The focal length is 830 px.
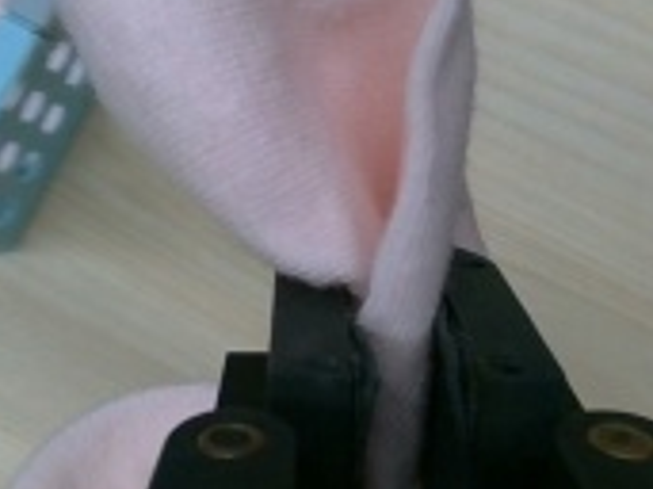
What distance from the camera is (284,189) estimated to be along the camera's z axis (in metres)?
0.091

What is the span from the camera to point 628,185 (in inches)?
9.65

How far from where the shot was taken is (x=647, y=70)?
24.7cm

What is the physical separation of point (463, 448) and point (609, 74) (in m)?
0.198

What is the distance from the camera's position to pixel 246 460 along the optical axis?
6.9cm

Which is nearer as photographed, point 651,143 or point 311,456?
point 311,456

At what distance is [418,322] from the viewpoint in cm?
8.9

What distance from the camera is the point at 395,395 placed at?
0.090 metres

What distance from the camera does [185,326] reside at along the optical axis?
0.815 ft

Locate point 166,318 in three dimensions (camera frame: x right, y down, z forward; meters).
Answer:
(-0.048, 0.023, 0.249)

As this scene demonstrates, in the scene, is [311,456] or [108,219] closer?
[311,456]

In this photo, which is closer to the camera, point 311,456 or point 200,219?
point 311,456

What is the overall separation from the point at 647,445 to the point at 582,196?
0.184 m

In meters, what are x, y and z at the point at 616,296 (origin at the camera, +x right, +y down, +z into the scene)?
(0.084, 0.015, 0.243)

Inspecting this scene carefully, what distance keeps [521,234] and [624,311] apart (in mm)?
37

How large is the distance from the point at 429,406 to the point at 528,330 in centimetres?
1.4

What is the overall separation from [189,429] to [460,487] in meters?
0.026

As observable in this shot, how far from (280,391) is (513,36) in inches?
7.75

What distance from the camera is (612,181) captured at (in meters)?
0.245

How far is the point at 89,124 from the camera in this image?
254 mm

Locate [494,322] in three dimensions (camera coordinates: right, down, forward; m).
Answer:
(0.018, 0.008, 0.088)
